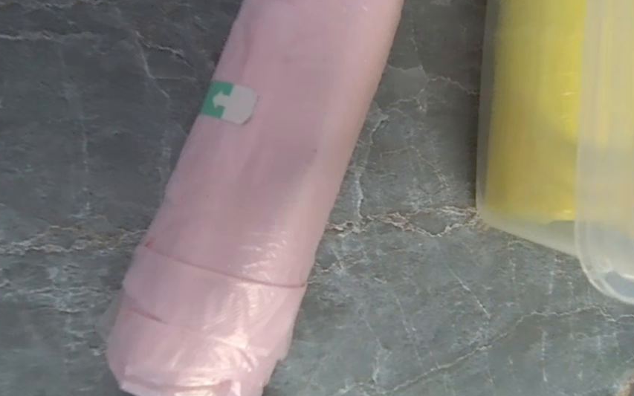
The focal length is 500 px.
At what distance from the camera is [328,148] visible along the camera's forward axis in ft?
0.50

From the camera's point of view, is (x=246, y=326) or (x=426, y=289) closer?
(x=246, y=326)

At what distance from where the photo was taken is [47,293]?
0.595ft

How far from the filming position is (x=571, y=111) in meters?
0.16

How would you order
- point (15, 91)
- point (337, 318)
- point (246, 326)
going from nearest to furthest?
point (246, 326), point (15, 91), point (337, 318)

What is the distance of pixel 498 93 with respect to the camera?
18.2cm

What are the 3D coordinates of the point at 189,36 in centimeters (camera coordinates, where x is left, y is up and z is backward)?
(4.3, 5.3, -18.7)

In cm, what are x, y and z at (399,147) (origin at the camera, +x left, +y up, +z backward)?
(-3.5, 1.9, -20.1)

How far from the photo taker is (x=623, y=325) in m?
0.23

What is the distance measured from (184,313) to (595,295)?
0.19 meters

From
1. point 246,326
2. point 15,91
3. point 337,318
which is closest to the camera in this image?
point 246,326

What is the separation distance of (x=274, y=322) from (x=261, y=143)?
0.159 ft

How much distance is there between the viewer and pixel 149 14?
0.18 meters

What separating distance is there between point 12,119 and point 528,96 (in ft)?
0.56

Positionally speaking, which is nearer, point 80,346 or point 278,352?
point 278,352

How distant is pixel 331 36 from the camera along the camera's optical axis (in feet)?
0.49

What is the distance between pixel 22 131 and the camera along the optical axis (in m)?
0.18

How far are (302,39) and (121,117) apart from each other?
74 millimetres

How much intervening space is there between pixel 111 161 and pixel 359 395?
0.12 m

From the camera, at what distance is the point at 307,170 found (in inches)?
5.83

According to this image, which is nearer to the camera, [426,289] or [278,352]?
[278,352]

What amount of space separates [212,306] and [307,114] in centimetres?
5.6

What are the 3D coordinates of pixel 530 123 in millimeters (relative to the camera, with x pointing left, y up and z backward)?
(-76, 25, -167)
